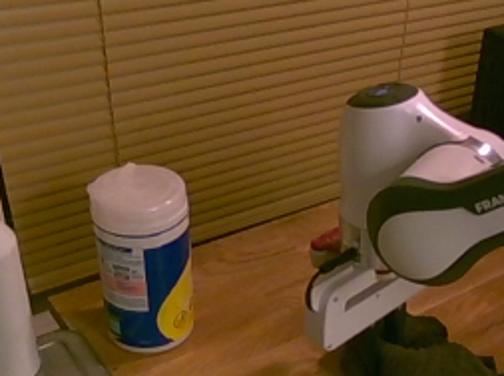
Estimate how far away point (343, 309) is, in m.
0.806
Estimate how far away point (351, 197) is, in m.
0.782
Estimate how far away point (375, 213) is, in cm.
68.1
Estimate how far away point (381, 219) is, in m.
0.669
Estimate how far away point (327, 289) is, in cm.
79.0
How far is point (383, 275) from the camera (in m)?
0.825
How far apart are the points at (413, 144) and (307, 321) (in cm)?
21.6
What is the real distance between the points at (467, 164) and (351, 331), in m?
0.235
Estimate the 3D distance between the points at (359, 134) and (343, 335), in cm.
21.5
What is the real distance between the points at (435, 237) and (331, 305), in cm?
18.2
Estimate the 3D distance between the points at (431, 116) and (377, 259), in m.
0.158
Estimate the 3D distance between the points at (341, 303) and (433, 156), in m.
0.185
